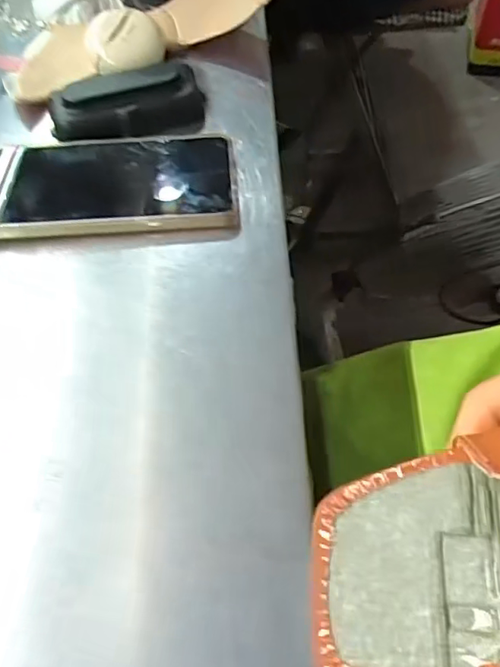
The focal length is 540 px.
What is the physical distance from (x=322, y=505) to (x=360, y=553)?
19mm

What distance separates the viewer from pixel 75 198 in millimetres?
319

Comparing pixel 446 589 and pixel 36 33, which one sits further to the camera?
pixel 36 33

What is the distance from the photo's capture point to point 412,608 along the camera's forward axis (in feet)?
0.535

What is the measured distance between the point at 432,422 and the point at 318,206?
1.034 meters

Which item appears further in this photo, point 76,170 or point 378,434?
point 378,434

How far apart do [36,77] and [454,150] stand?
5.211 feet

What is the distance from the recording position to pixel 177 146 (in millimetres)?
338

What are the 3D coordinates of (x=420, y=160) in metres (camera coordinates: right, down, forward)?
(0.541, -0.550, 1.712)

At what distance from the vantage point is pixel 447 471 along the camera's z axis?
17.7 centimetres

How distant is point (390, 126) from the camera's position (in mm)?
1661

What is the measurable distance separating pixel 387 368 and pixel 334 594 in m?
0.255

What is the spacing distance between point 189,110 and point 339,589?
0.309 meters

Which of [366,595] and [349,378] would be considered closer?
[366,595]

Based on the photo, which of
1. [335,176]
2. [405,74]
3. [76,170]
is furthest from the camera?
[405,74]

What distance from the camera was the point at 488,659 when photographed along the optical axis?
0.499ft

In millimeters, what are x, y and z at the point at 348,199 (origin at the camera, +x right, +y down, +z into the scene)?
(211, -289, 1157)

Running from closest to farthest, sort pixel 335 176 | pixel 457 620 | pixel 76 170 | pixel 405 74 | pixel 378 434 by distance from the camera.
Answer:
1. pixel 457 620
2. pixel 76 170
3. pixel 378 434
4. pixel 335 176
5. pixel 405 74

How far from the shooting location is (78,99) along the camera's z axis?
34.4cm

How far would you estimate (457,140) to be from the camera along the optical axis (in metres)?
1.694

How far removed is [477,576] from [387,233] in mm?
1090

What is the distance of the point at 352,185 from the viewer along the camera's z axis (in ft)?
3.986

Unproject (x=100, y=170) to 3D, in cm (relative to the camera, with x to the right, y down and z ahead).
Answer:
(-9.4, -10.3, 33.1)
